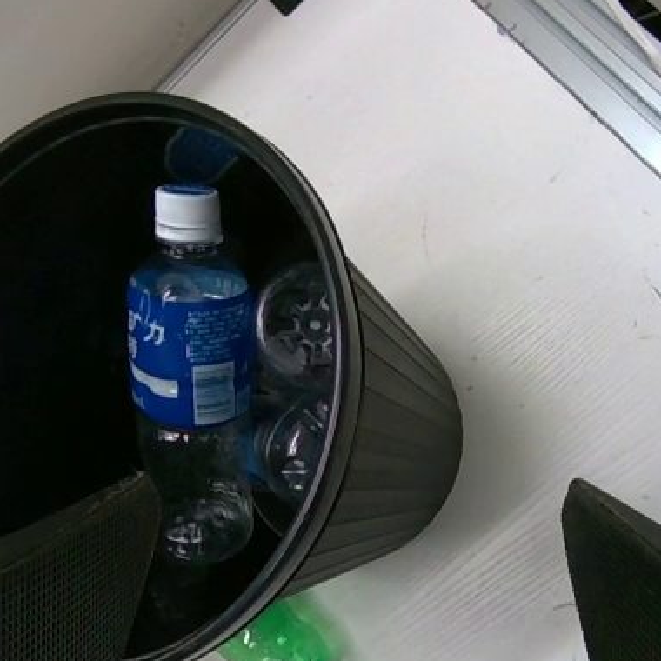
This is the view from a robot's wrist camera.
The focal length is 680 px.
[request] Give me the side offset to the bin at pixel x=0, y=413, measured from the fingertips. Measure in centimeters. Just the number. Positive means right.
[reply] -19.7
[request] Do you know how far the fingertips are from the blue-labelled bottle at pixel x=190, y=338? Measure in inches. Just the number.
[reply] 8.1
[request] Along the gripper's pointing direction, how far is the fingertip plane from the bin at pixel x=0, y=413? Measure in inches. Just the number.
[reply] 5.6
